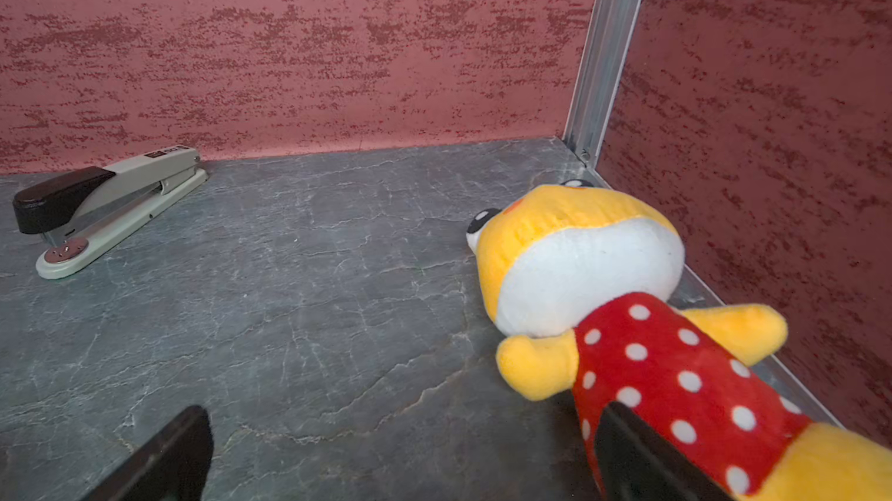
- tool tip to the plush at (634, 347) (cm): 13.1
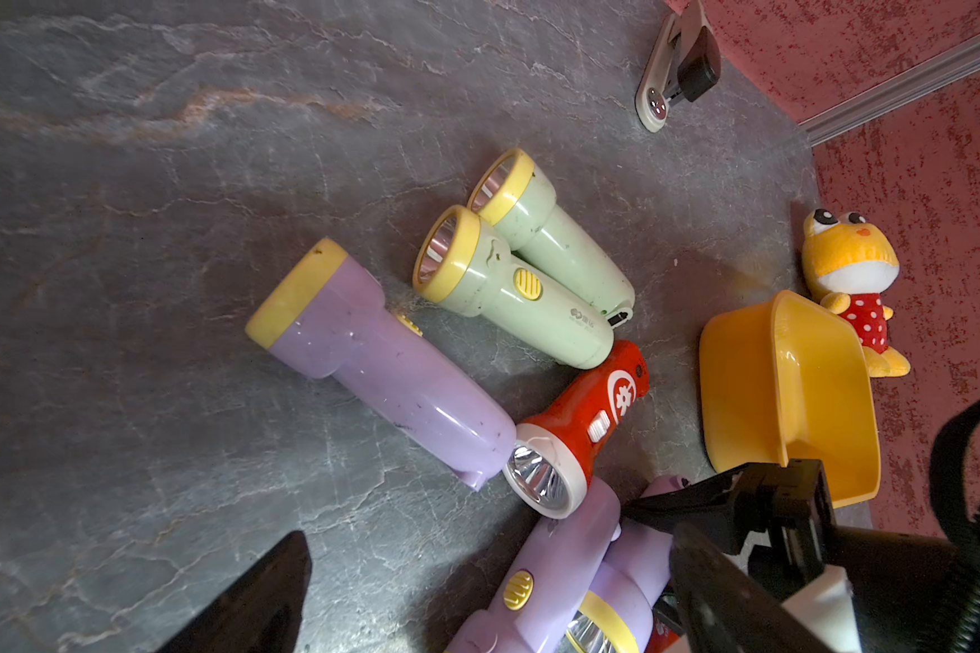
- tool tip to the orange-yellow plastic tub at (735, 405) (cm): 28.1
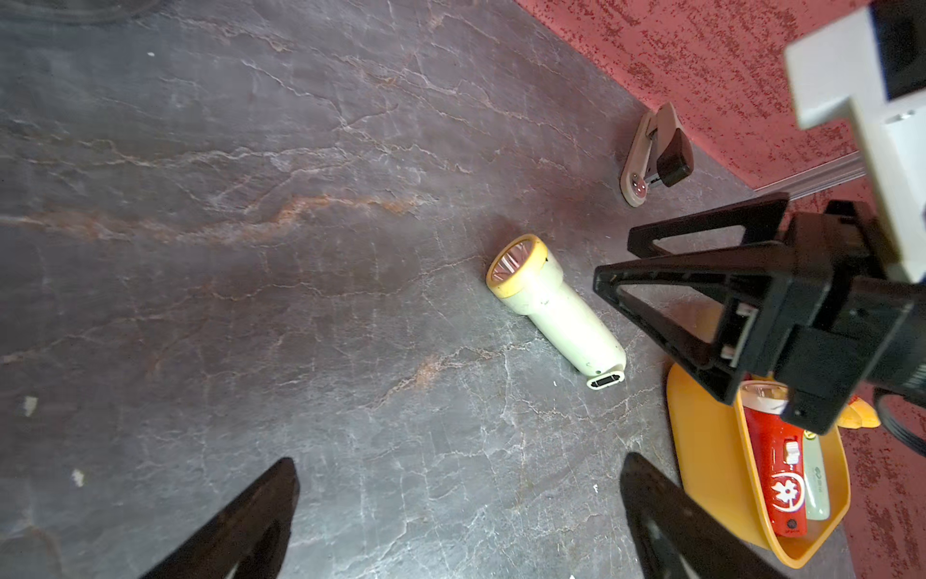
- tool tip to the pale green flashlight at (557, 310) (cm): 14.1
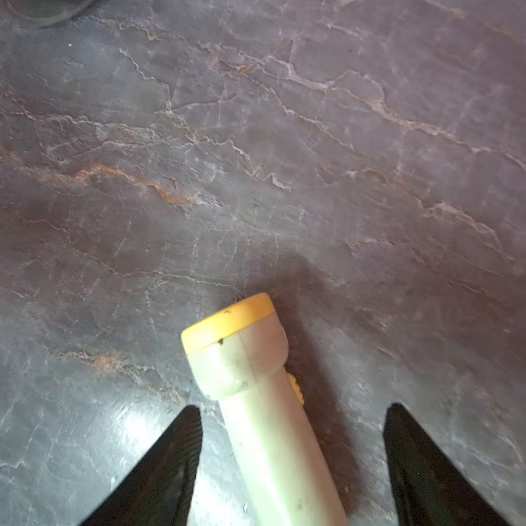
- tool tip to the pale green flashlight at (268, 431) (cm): 3.4
